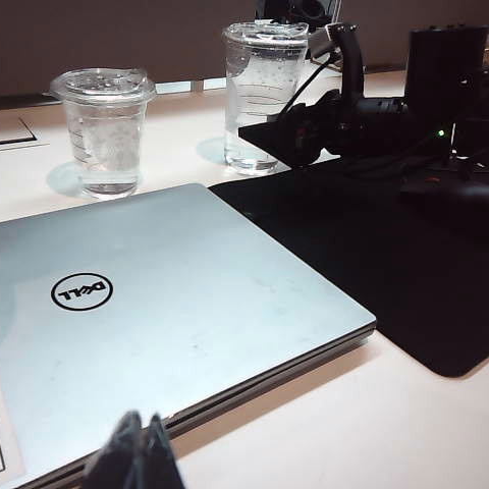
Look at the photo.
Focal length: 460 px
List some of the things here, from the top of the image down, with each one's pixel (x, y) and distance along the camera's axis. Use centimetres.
clear plastic cup: [264, 62], 46.4 cm
clear plastic cup: [105, 108], 41.1 cm

